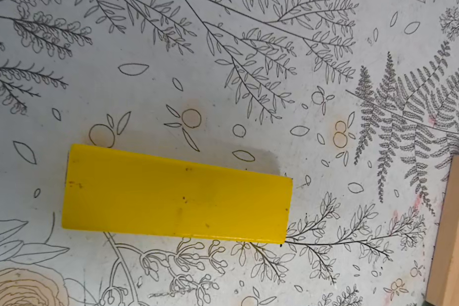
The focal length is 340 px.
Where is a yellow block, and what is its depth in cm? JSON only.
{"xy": [128, 192], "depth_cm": 12.8}
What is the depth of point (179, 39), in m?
0.143
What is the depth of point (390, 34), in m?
0.184
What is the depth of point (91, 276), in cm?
13.9
